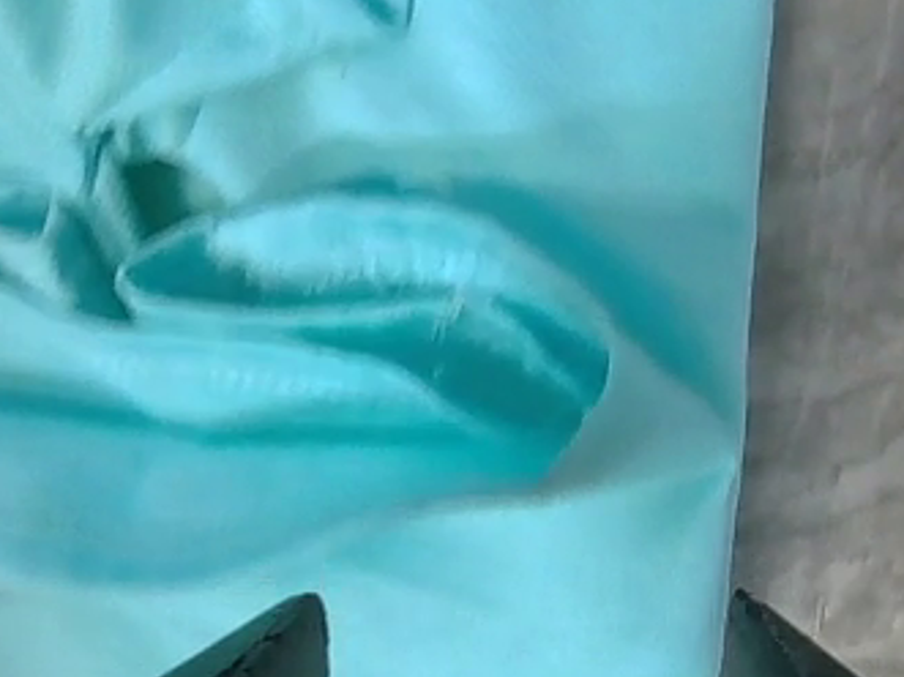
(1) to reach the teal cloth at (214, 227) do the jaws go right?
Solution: no
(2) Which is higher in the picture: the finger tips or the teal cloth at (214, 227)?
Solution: the teal cloth at (214, 227)
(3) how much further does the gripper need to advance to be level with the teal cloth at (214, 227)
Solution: around 2.8 in
